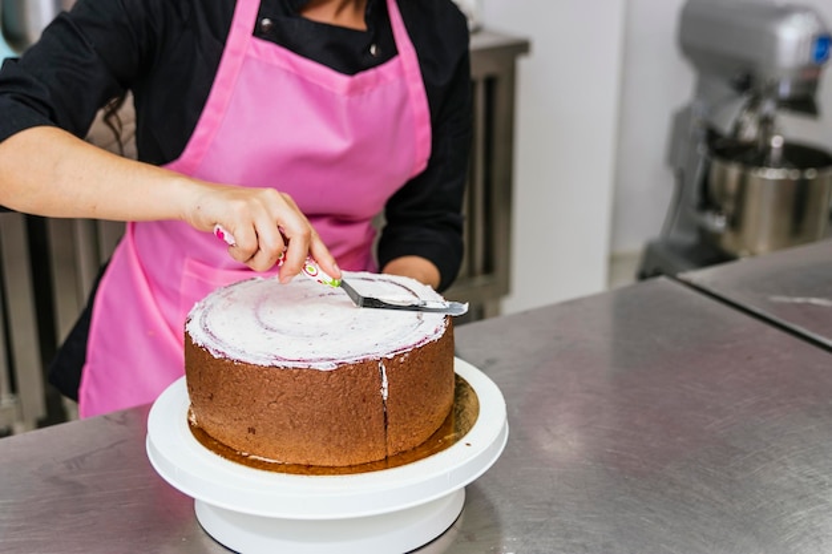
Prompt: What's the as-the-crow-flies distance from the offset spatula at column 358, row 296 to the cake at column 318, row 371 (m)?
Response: about 0.132 m

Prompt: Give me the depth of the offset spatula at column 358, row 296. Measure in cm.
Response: about 143.3 cm

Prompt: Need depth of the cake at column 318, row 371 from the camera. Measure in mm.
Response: about 1317 mm

